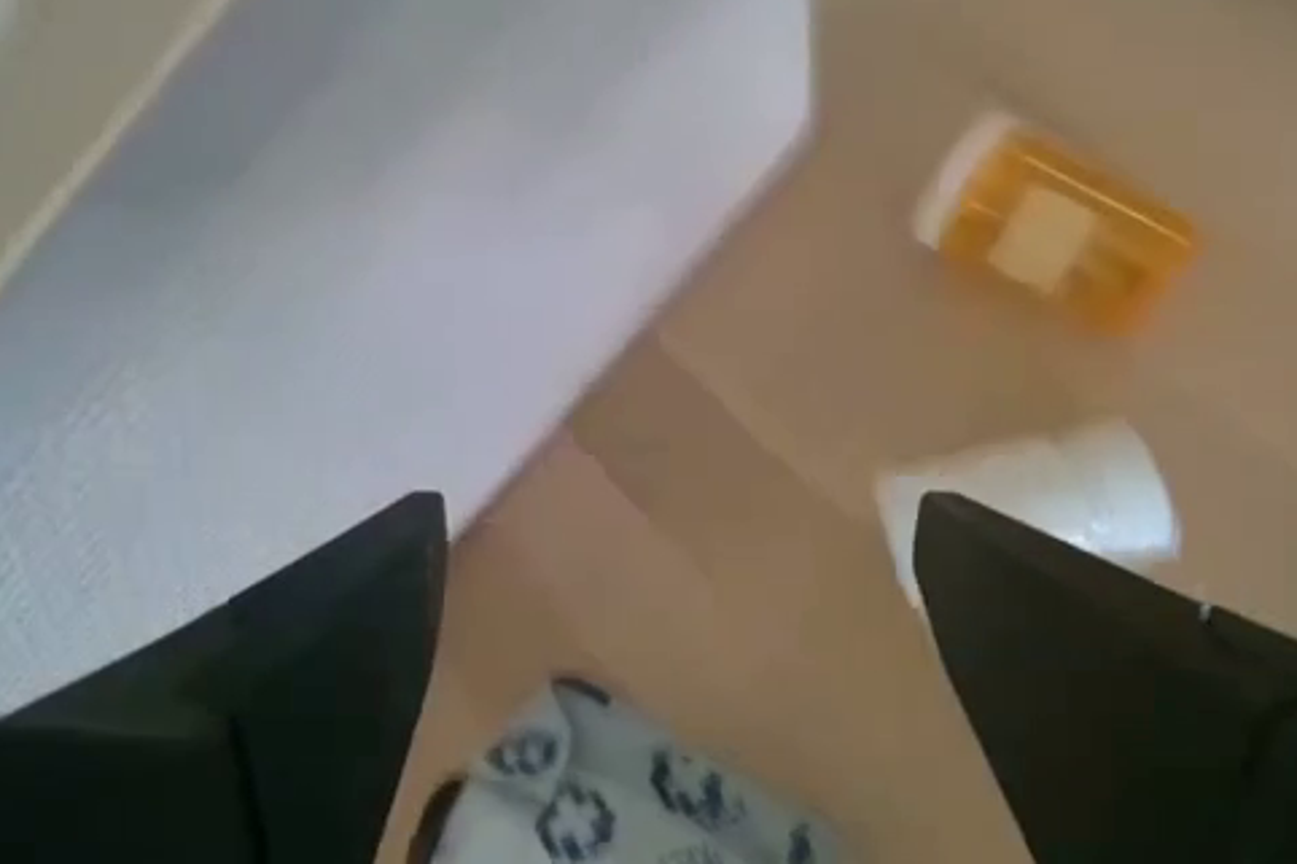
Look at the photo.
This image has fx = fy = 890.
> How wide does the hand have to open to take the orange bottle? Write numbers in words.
Four centimetres
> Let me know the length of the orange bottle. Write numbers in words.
Seven centimetres
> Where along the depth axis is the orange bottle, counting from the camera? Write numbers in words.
Twenty-six centimetres
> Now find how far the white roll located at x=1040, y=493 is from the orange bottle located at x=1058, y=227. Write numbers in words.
Eight centimetres
